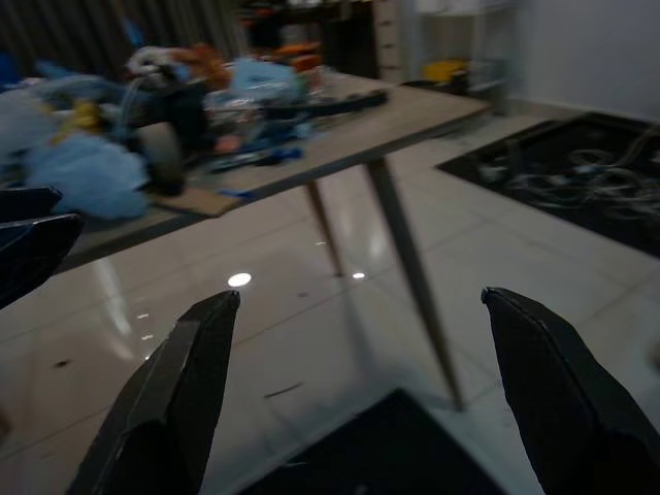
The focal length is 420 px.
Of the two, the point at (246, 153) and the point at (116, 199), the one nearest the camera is the point at (116, 199).
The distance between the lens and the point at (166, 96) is 21 in.
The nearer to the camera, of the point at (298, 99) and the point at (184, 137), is the point at (184, 137).
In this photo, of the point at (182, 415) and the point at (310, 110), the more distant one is the point at (310, 110).
